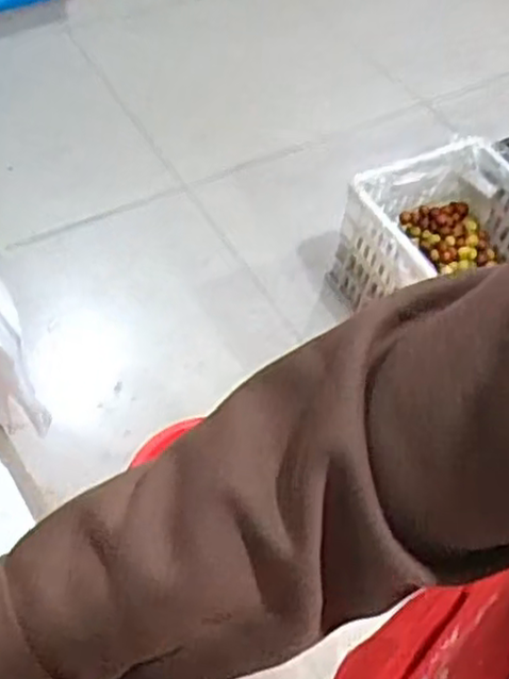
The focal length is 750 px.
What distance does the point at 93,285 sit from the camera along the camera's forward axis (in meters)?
1.692

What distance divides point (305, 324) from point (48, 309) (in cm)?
56.5

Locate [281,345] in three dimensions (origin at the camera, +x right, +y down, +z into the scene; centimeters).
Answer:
(5.8, 1.2, 164.3)

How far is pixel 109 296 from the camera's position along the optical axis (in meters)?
1.658

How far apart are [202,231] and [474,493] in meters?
1.602

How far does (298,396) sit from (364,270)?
4.521 ft

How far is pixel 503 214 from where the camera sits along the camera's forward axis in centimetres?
167.7

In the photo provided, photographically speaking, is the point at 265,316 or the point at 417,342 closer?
the point at 417,342

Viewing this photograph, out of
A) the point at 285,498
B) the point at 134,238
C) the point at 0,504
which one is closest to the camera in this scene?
the point at 285,498

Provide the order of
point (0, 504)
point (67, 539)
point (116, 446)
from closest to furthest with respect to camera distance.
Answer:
point (67, 539), point (0, 504), point (116, 446)

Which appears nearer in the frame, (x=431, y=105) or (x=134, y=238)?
(x=134, y=238)

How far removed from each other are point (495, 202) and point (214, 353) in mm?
693

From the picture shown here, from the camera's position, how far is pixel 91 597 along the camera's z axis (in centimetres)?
31.8

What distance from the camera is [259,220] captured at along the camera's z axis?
2.084 m

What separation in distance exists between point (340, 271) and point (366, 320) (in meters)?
1.477

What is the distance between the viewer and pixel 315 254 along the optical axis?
5.829ft

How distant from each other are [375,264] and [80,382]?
0.668 meters

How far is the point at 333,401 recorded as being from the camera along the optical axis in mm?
293

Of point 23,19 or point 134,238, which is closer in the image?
point 134,238

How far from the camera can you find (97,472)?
1493 millimetres

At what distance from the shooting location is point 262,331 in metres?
1.637

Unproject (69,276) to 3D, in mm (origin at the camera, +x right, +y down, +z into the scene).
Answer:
(-423, -145, 1674)

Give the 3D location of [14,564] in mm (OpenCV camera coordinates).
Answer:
(-105, 98, 323)
